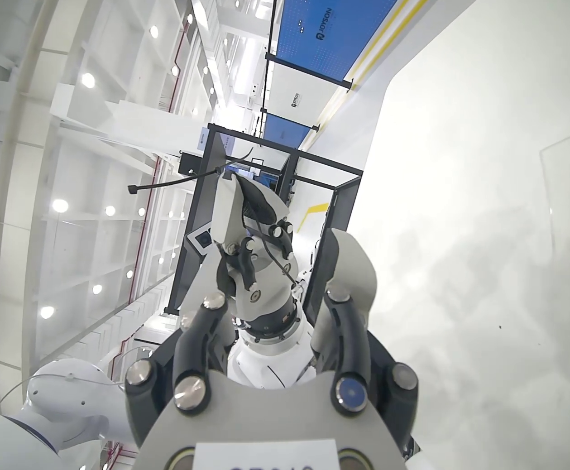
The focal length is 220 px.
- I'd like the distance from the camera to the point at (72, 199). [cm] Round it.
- 259 cm.
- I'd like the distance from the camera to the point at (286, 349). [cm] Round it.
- 24 cm.
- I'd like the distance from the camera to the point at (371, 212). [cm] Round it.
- 47 cm.
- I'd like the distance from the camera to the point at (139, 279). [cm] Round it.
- 447 cm.
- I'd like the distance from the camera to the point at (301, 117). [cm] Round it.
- 412 cm.
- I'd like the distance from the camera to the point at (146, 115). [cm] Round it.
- 265 cm.
